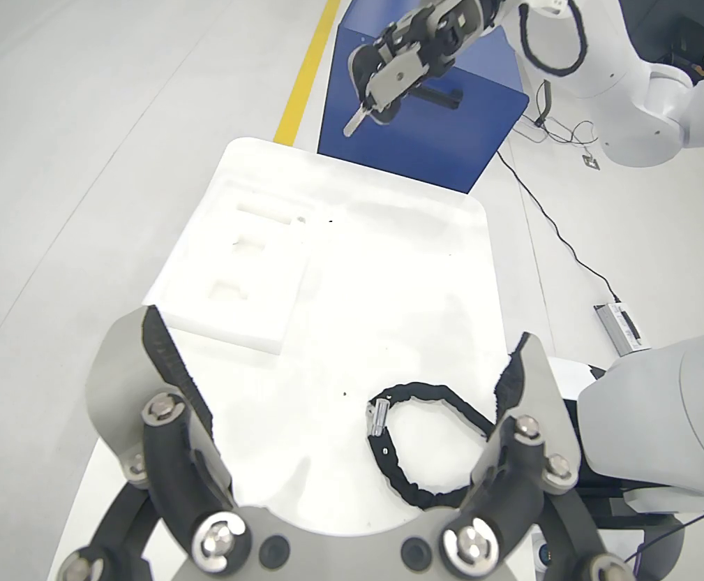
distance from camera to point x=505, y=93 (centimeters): 69.0
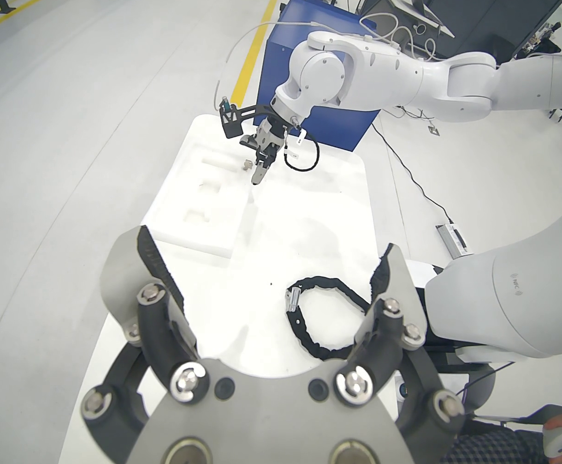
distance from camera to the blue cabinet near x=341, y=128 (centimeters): 79.4
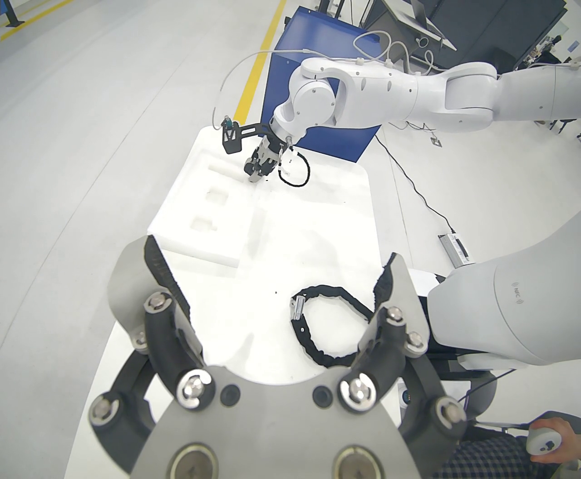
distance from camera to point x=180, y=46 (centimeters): 200.3
